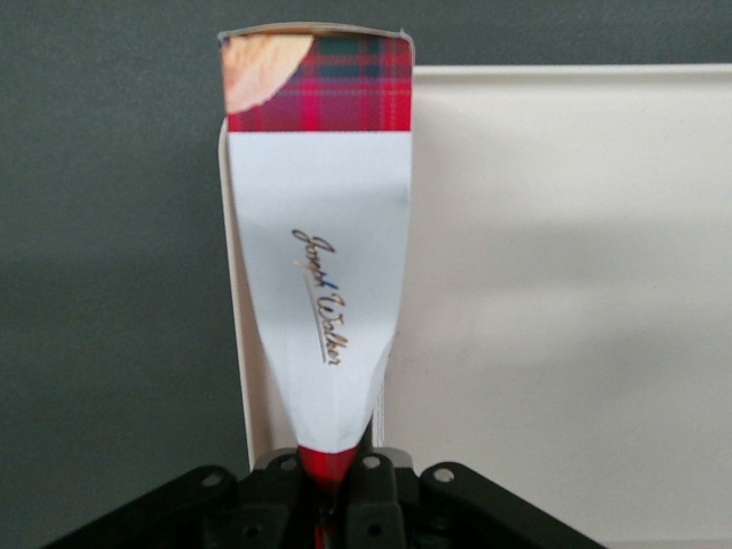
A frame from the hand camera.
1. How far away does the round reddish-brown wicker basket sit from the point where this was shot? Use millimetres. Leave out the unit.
Not found
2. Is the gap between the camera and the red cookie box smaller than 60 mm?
No
